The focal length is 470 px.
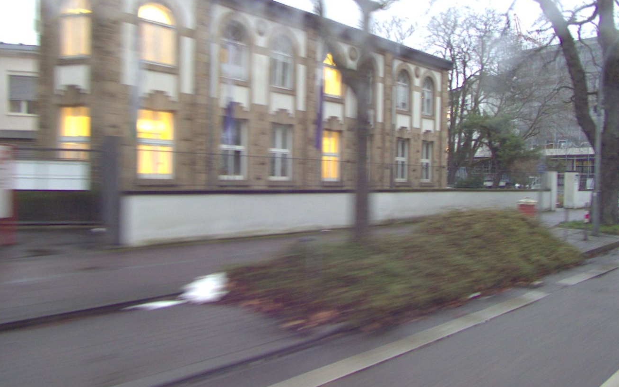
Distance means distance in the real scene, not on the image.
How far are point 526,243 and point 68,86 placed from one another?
13.3 metres

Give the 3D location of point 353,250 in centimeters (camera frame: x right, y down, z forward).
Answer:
(61, 77, 668)

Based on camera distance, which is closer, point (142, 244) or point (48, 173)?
point (142, 244)

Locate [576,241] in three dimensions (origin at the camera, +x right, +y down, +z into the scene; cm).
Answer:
(654, 114, 1221)

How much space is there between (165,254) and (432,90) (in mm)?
22345

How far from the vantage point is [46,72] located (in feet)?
46.7

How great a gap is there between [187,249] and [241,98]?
32.5 ft

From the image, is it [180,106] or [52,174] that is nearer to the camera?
[52,174]

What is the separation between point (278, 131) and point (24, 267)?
13401mm

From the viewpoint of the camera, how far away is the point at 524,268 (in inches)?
328

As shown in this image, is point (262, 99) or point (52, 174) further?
point (262, 99)

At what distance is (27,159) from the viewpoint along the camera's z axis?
1017 cm

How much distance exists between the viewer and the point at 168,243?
887 cm

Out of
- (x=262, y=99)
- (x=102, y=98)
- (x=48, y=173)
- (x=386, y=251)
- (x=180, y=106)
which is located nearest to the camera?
(x=386, y=251)

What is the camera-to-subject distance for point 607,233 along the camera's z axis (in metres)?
14.0

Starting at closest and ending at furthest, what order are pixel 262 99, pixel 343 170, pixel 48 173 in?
pixel 48 173 < pixel 262 99 < pixel 343 170

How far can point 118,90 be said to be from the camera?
14059 mm

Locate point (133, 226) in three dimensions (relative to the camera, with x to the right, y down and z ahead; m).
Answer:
(-3.27, 0.60, 8.49)

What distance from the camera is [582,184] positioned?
2564cm

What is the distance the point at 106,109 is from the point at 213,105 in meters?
4.02

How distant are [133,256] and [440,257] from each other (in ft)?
16.7

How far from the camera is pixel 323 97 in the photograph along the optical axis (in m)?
13.4

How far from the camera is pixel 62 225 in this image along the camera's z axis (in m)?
10.4
